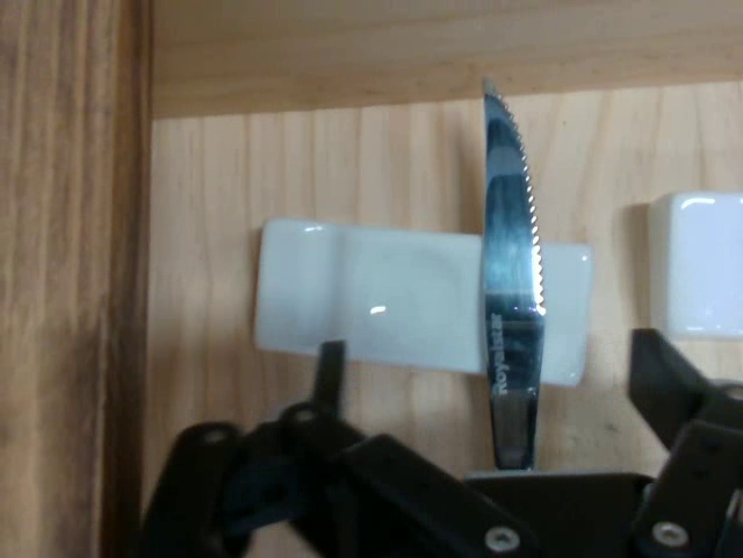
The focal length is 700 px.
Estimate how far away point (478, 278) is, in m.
0.214
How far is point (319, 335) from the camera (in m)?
0.220
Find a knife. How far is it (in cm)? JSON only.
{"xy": [512, 260], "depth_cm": 21.0}
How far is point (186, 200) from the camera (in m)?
0.247
